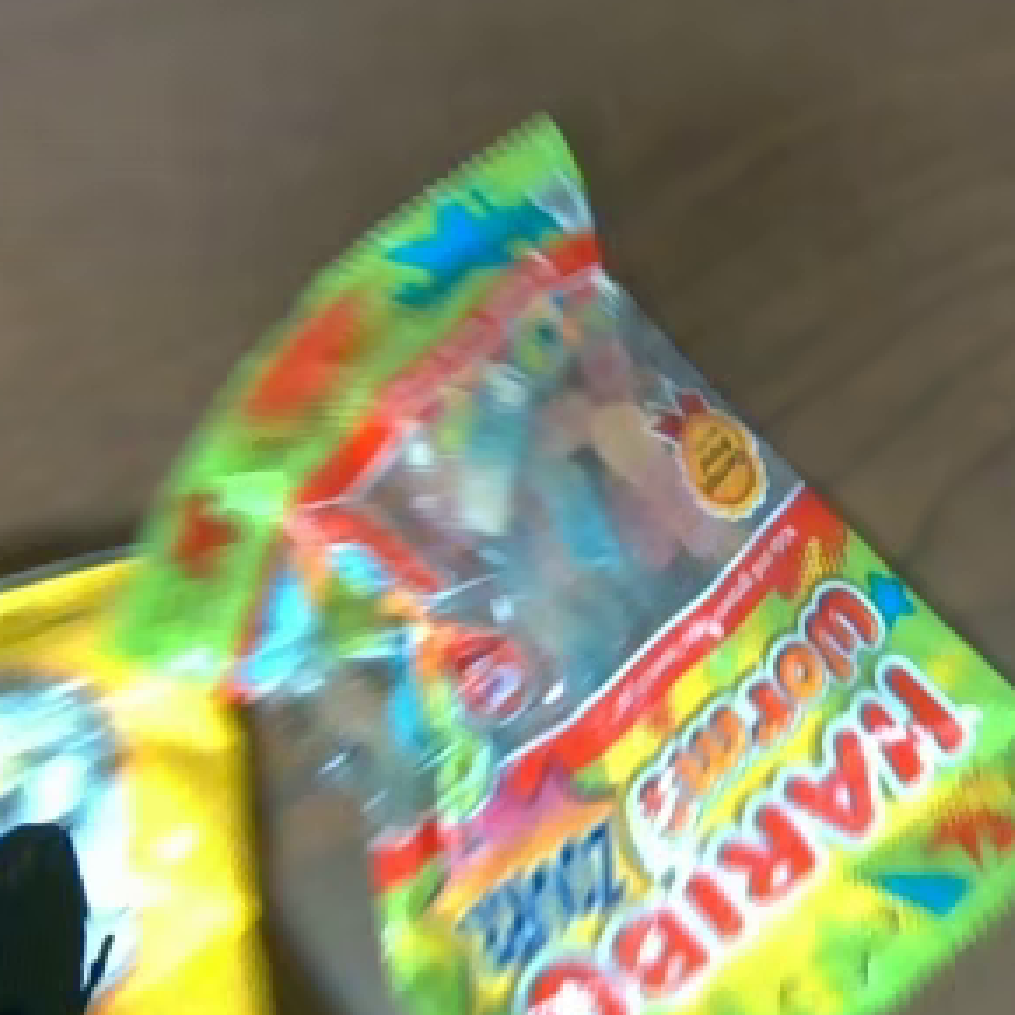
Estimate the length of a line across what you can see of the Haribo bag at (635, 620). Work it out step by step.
True span ≈ 11.4 cm
Edges: (372, 844), (799, 482)
Span in the image = √((799 - 372)² + (844 - 482)²) = 560 px
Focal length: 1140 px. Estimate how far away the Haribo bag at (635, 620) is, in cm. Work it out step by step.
Distance = focal length · true span / span in the image = 1140 · 11.4 / 560 = 23.2 cm
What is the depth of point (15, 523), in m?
0.244
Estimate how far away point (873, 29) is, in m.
0.269
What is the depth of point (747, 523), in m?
0.233
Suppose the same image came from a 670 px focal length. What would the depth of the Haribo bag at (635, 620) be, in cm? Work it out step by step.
Distance = focal length · true span / span in the image = 670 · 11.4 / 560 = 13.6 cm
